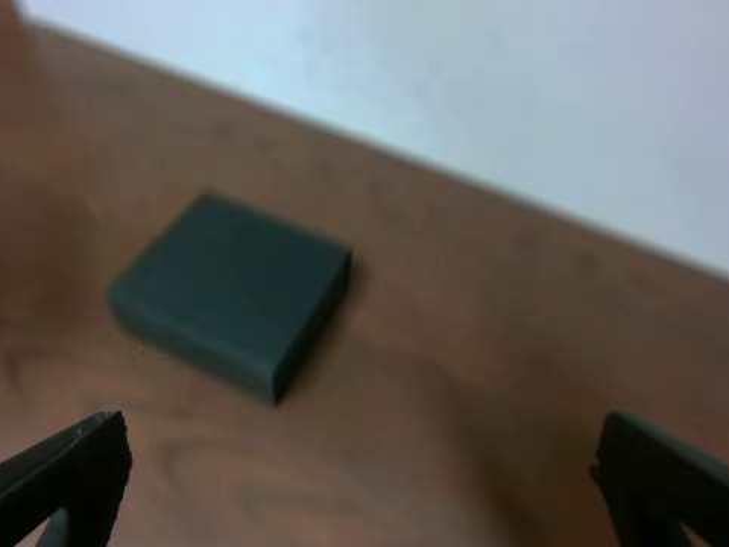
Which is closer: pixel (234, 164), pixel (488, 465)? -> That's pixel (488, 465).
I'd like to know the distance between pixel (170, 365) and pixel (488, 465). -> I'd say 35.7 cm.
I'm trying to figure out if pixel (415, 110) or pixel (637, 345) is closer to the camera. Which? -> pixel (637, 345)
